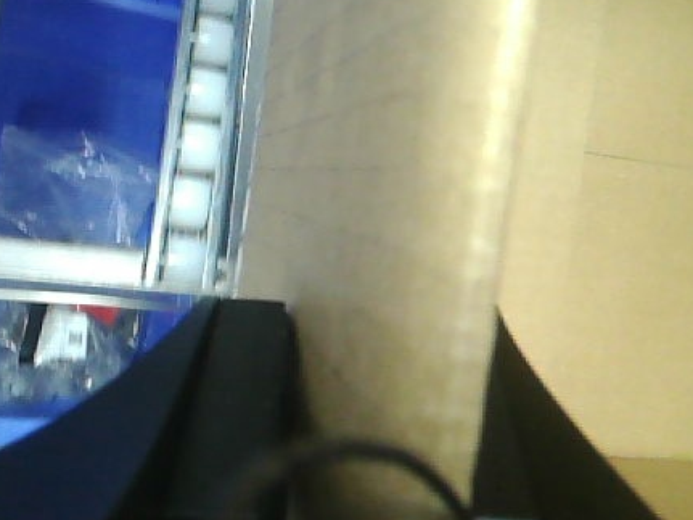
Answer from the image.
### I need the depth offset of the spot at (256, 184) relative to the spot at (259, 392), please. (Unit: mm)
~78mm

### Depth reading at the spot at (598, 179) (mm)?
~339mm

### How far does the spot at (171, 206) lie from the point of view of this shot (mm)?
~450mm

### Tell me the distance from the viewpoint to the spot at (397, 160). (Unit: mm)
~84mm

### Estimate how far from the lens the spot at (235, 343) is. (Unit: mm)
~107mm

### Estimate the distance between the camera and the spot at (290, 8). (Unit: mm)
~153mm

